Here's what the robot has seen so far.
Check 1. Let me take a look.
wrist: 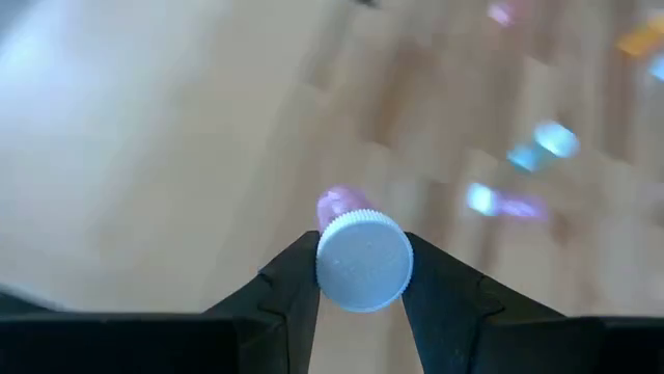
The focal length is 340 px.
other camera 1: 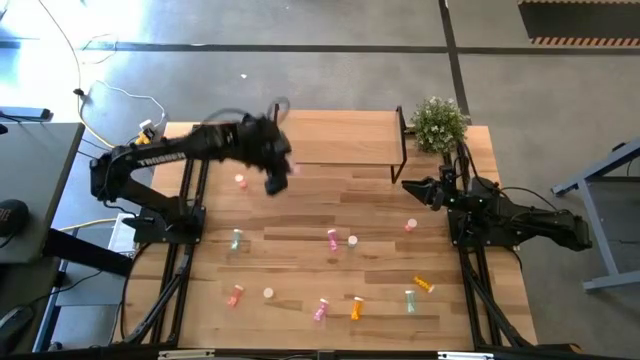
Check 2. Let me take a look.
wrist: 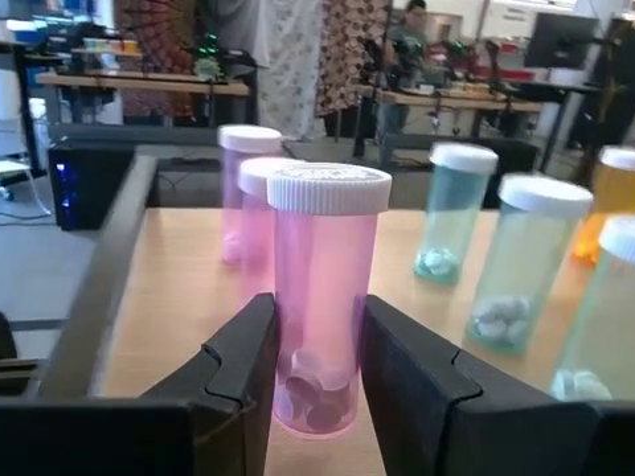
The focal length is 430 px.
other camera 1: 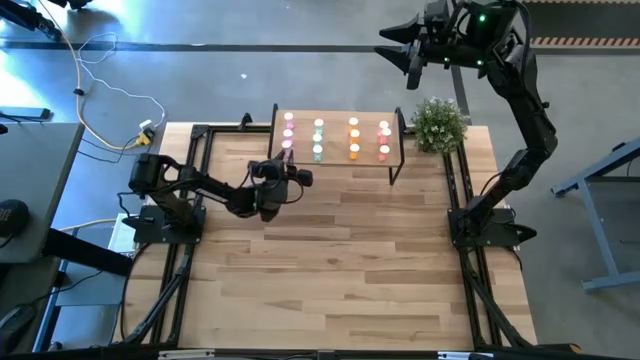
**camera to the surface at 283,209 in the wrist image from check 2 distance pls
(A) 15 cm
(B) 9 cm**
(B) 9 cm

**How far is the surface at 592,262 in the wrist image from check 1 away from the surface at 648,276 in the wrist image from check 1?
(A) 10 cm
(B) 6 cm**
(B) 6 cm

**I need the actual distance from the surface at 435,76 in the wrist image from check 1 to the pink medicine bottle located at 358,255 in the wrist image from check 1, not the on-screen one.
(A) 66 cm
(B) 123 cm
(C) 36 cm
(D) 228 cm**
(C) 36 cm

